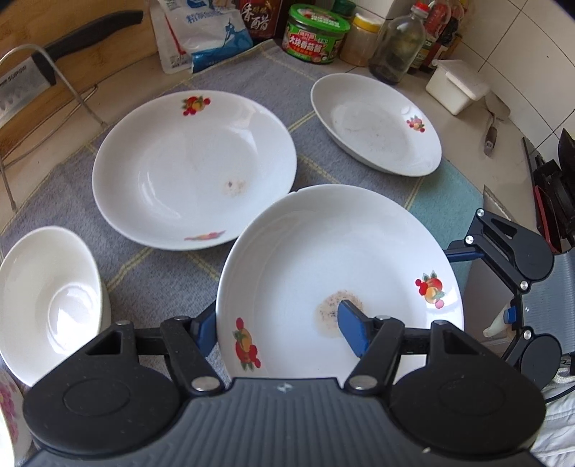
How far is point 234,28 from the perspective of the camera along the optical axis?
11.76 inches

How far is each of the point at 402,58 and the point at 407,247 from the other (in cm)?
37.7

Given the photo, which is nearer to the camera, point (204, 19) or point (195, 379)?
point (195, 379)

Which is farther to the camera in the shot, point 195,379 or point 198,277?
point 198,277

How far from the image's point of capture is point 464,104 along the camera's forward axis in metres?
0.391

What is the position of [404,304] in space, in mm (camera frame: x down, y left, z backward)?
(47, -86, -175)

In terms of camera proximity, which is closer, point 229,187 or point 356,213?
point 356,213

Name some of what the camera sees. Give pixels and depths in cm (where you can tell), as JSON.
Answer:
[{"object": "held plate", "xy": [337, 272], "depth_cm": 17.3}, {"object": "plain white bowl", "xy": [46, 305]}, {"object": "grey cloth", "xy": [151, 272], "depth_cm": 19.4}, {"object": "oval dish", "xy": [376, 125], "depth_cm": 32.3}]

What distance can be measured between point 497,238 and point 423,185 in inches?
5.77

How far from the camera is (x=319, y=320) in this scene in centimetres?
15.9

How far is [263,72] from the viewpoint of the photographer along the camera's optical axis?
0.333 meters

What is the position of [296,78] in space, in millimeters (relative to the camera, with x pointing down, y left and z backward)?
(-236, -16, -340)

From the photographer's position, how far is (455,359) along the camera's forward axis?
6.1 centimetres

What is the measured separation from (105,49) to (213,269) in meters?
0.274

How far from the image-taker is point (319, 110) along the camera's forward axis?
0.287m

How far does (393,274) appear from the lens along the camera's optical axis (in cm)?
18.1

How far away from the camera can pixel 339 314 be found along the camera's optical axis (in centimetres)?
14.6

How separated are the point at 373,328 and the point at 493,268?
14.7 cm
